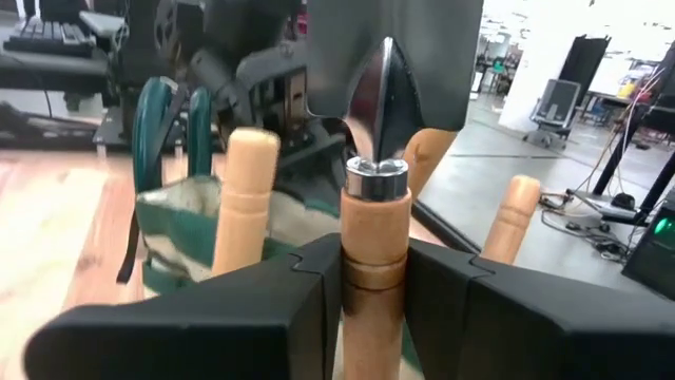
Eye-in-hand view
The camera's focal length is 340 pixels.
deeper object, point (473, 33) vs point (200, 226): point (200, 226)
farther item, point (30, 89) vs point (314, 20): point (30, 89)
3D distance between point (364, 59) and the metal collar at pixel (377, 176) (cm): 3.0
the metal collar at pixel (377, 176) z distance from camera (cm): 8.3
